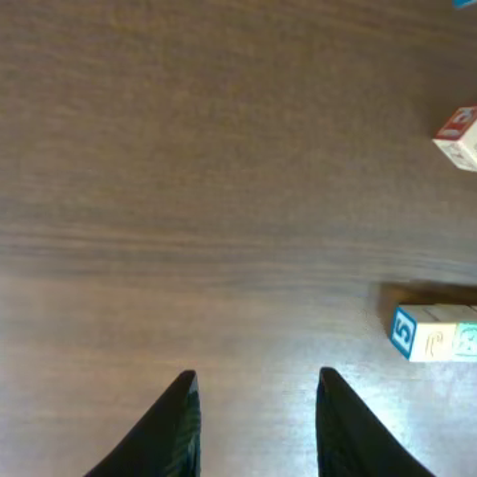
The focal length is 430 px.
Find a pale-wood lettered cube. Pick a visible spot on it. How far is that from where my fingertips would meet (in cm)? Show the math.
Where the fingertips would meet: pixel (258, 392), depth ≈ 9.5 cm
Pale-wood lettered cube: pixel (422, 335), depth ≈ 28.9 cm
Ahead = object depth - fingertip depth = 28.9 - 9.5 = 19.4 cm
Right of the fingertips ≈ 10.8 cm
Down from the fingertips ≈ 3.1 cm
Straight-line distance = √(ahead² + right² + down²) = √(19.4² + 10.8² + 3.1²) = 22.4 cm
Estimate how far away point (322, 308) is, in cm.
30.4
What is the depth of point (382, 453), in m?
0.06
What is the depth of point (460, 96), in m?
0.28
